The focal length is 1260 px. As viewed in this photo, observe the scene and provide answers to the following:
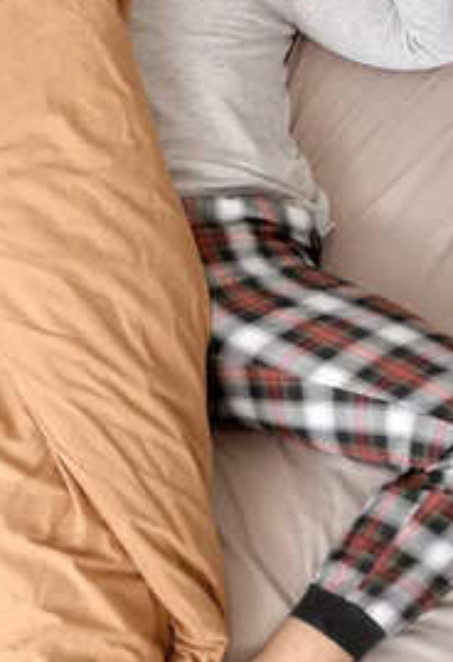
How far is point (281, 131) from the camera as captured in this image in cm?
150

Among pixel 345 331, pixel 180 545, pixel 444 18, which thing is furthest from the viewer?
pixel 444 18

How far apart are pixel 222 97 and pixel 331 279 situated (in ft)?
0.87

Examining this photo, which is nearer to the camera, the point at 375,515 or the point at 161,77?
the point at 375,515

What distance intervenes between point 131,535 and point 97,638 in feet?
0.30

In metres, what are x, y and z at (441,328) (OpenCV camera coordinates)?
(0.23, 0.00, 1.39)

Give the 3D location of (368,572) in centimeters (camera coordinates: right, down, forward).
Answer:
(12, 21, 114)

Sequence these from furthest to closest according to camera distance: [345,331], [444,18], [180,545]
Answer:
[444,18], [345,331], [180,545]

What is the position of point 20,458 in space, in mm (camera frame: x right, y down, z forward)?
(-177, 110, 1090)

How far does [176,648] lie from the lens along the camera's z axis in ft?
3.59

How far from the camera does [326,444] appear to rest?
1.26 metres

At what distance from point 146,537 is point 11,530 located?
0.11 meters

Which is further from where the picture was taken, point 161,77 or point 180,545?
point 161,77

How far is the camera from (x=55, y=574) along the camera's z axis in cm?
104

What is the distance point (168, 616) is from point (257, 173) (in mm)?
537

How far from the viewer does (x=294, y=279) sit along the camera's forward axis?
1.35 meters

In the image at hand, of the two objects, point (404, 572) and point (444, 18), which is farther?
point (444, 18)

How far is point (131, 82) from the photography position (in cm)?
125

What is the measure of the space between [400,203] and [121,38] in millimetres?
408

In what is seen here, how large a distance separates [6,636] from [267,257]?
1.73 ft

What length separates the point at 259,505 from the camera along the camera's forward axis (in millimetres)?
1235

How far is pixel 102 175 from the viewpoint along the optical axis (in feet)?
3.91

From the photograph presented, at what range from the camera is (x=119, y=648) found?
1.02 metres
